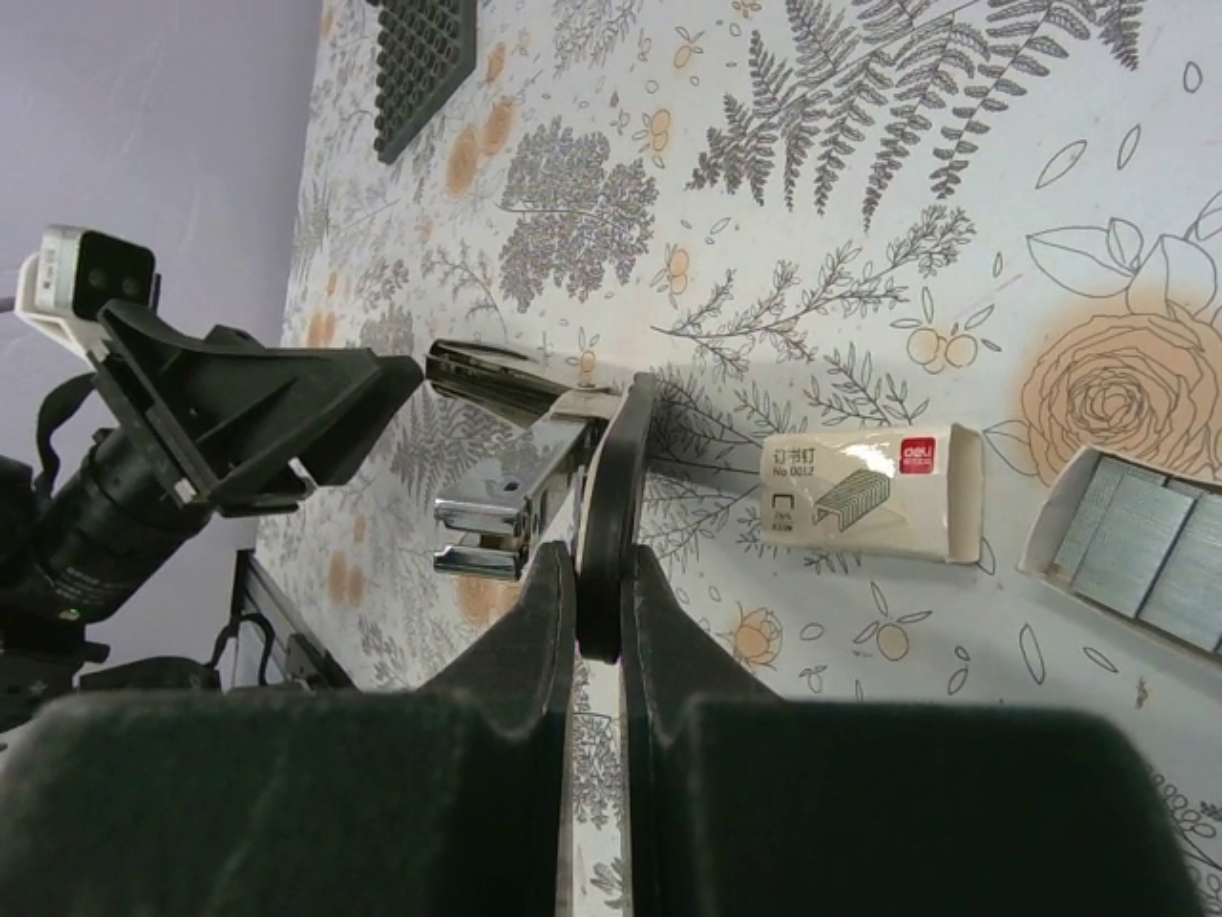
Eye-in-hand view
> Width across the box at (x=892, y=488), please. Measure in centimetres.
3.0 centimetres
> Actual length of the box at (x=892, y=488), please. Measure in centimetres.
5.5 centimetres
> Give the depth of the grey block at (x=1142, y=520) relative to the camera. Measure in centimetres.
14.0 centimetres
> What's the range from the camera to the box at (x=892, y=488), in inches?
7.0 inches
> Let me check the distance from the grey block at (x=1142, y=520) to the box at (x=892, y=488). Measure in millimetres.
50 millimetres
